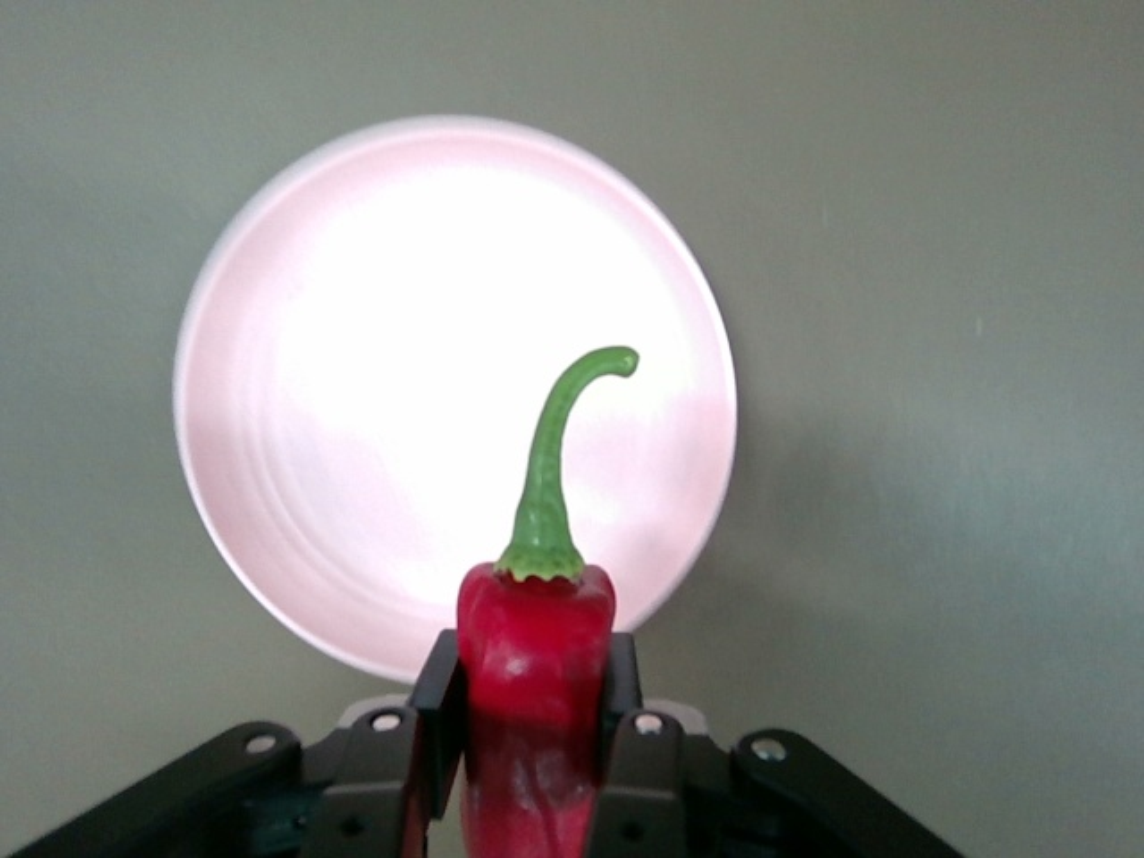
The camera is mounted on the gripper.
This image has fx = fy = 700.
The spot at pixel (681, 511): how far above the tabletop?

18 millimeters.

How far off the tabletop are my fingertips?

110 millimeters.

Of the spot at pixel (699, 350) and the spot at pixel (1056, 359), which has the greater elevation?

The spot at pixel (699, 350).

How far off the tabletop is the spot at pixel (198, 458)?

27 millimeters.

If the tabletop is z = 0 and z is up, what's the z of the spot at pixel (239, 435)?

19 millimeters.

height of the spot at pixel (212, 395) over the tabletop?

23 millimeters.

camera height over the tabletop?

269 millimeters.

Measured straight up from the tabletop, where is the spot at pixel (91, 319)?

0 millimeters.

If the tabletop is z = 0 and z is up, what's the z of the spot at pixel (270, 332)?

16 millimeters.

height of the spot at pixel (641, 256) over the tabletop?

18 millimeters.

